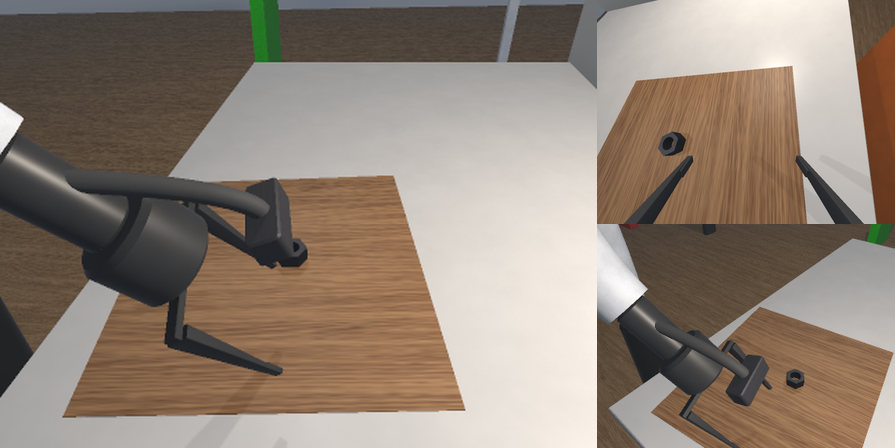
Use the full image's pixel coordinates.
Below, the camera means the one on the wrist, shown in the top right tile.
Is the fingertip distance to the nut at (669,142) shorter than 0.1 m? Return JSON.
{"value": false}
